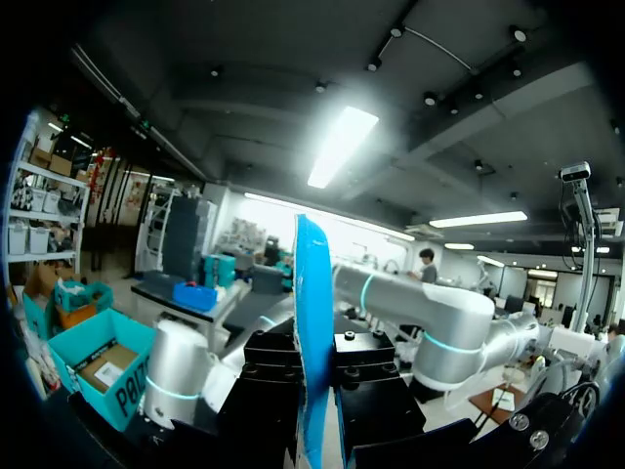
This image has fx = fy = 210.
**how far is pixel (205, 277) from pixel (464, 178) in real life
(in centimeters)**
about 374 cm

**Would you say pixel (269, 138) sits under 680 cm away from the camera? True or false?**
true

**Judging by depth only, is pixel (236, 124) nearer to the viewer than pixel (205, 277)? True or false?**
false

**Can you tell how far pixel (464, 178) is from the camera (centimeters)?**
about 255 cm

**How much larger is the depth of pixel (278, 170) than that of pixel (277, 154) (centimeters)?**
about 71 cm

**Tell me if pixel (199, 257) is nearer to the camera than 100 cm. True or false?**
false

**Please give distance of pixel (199, 257) from pixel (269, 138). (in centimeters)**
about 259 cm

